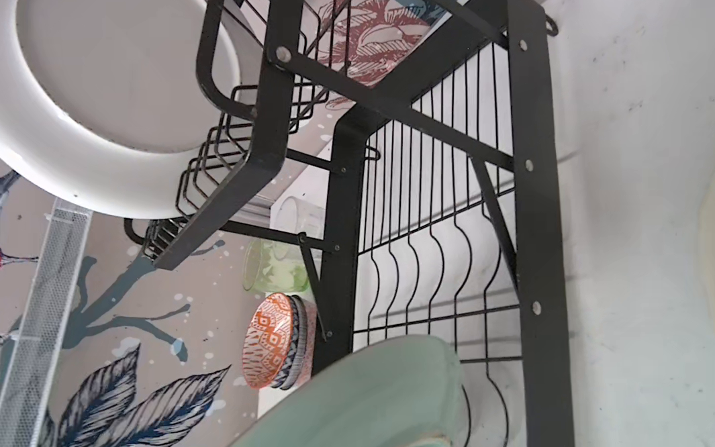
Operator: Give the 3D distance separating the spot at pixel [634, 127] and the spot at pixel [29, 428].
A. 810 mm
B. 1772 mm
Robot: A
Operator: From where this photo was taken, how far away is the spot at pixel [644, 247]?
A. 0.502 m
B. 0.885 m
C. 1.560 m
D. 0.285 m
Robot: D
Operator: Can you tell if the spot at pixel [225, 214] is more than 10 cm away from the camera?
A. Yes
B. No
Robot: A
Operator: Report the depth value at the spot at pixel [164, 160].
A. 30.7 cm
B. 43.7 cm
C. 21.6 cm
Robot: A
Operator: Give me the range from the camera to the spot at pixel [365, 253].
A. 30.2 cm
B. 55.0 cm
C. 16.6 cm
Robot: B
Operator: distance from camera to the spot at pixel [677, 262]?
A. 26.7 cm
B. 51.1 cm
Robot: A
